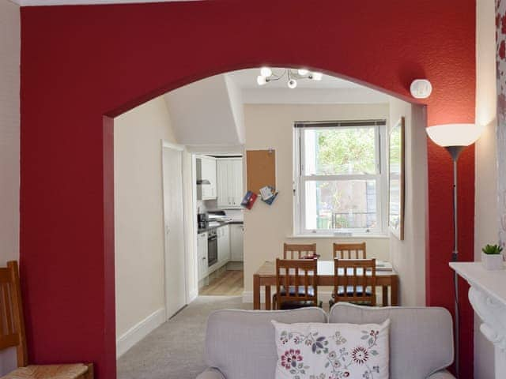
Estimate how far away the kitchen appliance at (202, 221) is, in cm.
796.3
